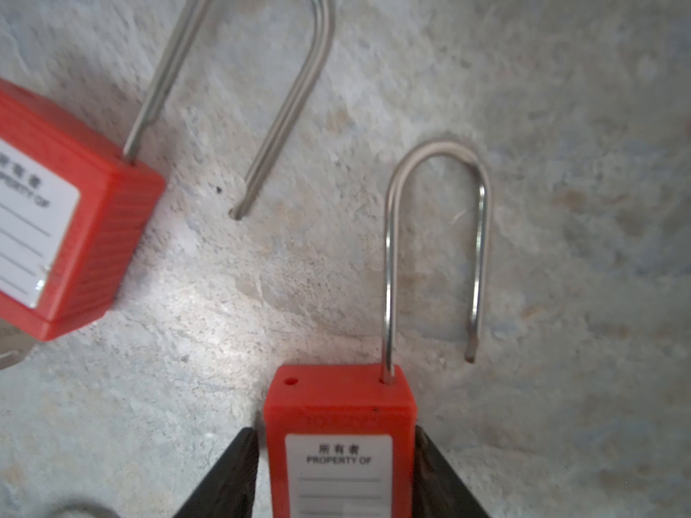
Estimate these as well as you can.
Query: Pixel (488, 452) is further than pixel (309, 47) by how much? A rough figure will do.
Result: 2 cm
Query: Compute the depth of pixel (346, 254) in camera coordinates. A rough figure will do.
Result: 8 cm
Query: what is distance of pixel (634, 341) to the camera
A rough figure will do.
Result: 9 cm
Query: Is pixel (153, 406) out past 15 cm from the camera? True or false?
Result: False
Query: Estimate depth: pixel (27, 413). A rough figure will do.
Result: 9 cm
Query: In this picture, how far from the camera is pixel (587, 274)? A rough figure will do.
Result: 9 cm
